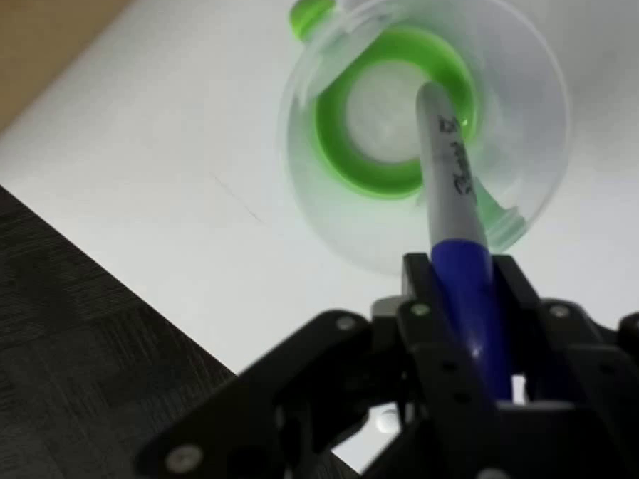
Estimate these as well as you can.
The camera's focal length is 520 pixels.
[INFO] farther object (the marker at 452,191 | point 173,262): point 173,262
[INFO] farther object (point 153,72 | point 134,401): point 134,401
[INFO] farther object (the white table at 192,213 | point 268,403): white table at 192,213
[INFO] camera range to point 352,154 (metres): 0.23
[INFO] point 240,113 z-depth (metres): 0.22
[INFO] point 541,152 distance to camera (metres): 0.23
